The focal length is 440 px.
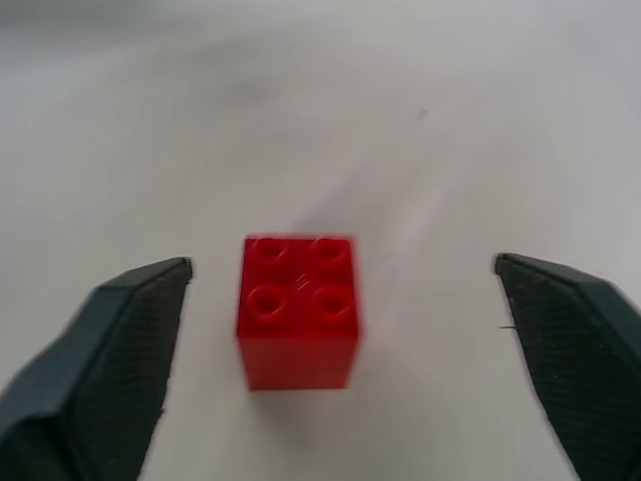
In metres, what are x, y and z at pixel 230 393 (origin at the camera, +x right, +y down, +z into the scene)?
(-0.027, 0.046, 0.132)

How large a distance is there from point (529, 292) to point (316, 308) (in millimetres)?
50

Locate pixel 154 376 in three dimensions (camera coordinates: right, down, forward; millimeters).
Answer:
(-29, 24, 78)

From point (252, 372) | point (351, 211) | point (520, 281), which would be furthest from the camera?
point (351, 211)

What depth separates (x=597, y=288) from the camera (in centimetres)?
7.3

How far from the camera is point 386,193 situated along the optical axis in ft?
0.611

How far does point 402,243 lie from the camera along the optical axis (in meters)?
0.169

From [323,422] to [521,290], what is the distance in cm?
7.0

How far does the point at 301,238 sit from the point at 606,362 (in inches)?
3.07

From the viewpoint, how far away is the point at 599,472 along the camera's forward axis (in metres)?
0.068

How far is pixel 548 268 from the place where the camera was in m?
0.086

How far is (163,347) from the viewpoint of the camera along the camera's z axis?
0.084 meters

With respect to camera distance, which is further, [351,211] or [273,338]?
[351,211]

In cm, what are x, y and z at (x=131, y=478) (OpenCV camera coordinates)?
(-2.9, 3.7, 6.8)

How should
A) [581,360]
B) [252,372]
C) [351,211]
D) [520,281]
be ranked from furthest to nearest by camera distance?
[351,211], [252,372], [520,281], [581,360]

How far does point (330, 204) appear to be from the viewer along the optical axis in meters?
0.181

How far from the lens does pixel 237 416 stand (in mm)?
128

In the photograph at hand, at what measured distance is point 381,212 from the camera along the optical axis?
0.179 metres

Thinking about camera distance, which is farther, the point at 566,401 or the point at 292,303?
the point at 292,303

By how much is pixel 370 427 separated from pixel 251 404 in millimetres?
35

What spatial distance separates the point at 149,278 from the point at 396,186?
0.130 m

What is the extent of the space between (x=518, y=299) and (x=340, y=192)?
0.104m

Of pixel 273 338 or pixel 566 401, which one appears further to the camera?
pixel 273 338
